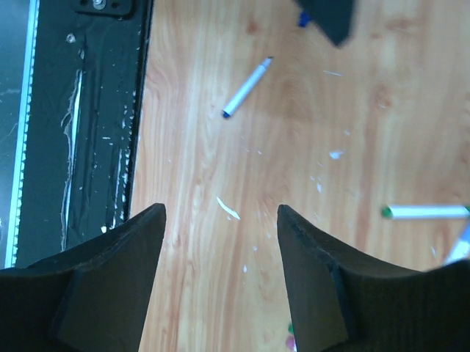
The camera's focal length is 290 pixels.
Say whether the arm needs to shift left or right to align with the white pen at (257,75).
Right, no doubt.
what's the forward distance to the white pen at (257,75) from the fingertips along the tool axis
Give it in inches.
8.4 inches.
